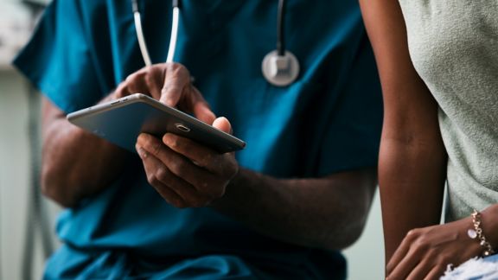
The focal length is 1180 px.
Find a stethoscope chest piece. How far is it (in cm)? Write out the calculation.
Position in the image: (280, 68)
Opposite edges: (261, 65), (298, 72)
Span in the image = sqrt((298 - 261)^2 + (72 - 65)^2) = 38 px
Actual span: about 4.8 cm
Distance = focal length * actual span / span in the image = 1180 * 4.8 / 38 = 149.1 cm
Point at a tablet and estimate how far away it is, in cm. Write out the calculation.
Position in the image: (148, 121)
Opposite edges: (68, 114), (245, 143)
Span in the image = sqrt((245 - 68)^2 + (143 - 114)^2) = 179 px
Actual span: about 18.3 cm
Distance = focal length * actual span / span in the image = 1180 * 18.3 / 179 = 120.6 cm
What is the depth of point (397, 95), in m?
1.270
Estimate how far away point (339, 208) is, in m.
1.498
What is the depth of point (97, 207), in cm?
151.5
